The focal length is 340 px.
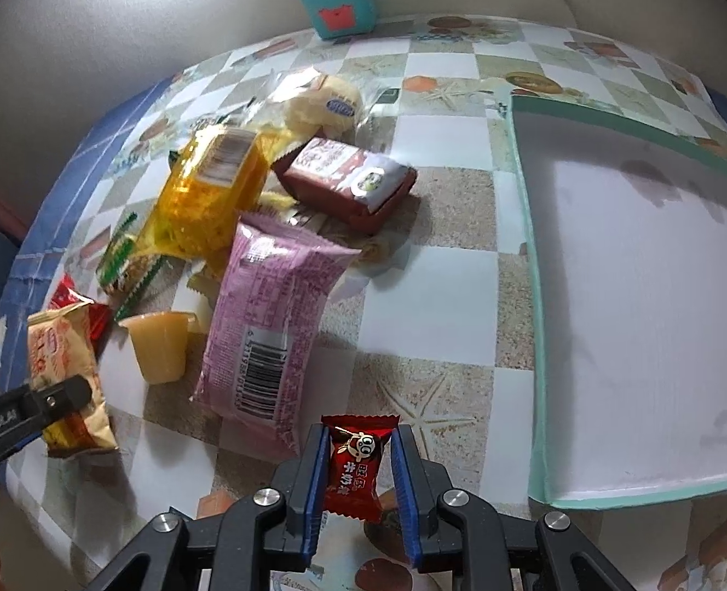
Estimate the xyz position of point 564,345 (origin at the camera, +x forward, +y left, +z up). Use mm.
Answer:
(140, -97, -21)

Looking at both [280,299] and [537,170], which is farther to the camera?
[537,170]

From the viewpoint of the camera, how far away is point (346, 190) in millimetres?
173

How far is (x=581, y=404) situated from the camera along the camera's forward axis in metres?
0.13

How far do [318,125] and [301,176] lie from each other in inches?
2.18

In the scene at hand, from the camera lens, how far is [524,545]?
2.19 inches

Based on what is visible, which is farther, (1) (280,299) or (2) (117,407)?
(2) (117,407)

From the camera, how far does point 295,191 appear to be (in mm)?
194

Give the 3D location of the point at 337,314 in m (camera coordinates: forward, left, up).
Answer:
(0.174, 0.013, -0.010)

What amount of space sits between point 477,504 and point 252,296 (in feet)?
0.36

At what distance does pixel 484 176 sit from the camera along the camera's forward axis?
0.637 feet

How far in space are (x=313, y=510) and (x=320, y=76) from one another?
0.820 ft

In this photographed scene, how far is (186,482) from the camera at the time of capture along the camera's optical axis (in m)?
0.15

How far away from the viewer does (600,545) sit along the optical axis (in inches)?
3.72

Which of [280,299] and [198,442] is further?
[198,442]

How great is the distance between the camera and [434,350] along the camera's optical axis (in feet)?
0.51

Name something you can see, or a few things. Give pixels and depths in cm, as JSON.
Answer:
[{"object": "checkered tablecloth", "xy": [437, 309], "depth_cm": 16.4}, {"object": "maroon box", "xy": [347, 180], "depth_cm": 17.7}, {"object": "round bun", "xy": [323, 104], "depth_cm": 20.2}, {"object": "jelly cup", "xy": [162, 345], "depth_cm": 16.1}, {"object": "small red candy", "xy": [355, 468], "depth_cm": 10.6}, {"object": "pink packet", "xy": [271, 332], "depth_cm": 13.2}]

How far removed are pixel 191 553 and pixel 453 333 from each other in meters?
0.14
